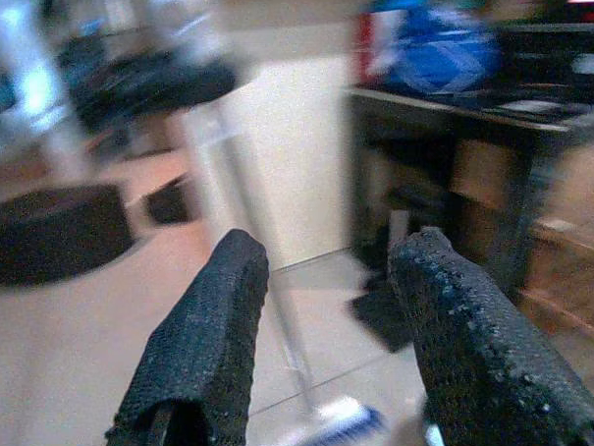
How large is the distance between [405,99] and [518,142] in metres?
0.303

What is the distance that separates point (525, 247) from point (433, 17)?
2.031 ft

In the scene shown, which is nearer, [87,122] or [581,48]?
[87,122]

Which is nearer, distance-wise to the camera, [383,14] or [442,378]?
[442,378]

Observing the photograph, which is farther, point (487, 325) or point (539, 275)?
point (539, 275)

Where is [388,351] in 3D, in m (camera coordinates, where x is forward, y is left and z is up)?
(1.071, -0.248, -0.348)

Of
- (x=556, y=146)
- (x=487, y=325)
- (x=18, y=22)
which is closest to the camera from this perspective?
(x=487, y=325)

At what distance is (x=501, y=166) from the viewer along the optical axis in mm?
868

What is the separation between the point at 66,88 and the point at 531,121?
0.891 metres

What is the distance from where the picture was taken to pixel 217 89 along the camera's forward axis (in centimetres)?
23.0

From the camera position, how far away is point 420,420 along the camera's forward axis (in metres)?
0.905

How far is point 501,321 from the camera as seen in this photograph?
0.210 ft

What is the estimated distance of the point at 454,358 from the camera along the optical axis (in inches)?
2.69

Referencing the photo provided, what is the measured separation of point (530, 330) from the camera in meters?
0.064

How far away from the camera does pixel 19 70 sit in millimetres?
198

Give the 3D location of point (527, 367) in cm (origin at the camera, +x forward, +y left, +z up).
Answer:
(5.7, -3.4, -2.1)

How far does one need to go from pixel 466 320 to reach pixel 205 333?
1.71 inches

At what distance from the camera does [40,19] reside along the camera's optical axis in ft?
0.643

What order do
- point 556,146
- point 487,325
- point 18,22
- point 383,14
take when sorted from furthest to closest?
1. point 383,14
2. point 556,146
3. point 18,22
4. point 487,325

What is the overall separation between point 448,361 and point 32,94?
0.230 metres

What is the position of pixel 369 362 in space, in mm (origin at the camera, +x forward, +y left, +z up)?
(1047, -193, -368)

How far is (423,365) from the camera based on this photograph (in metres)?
0.079
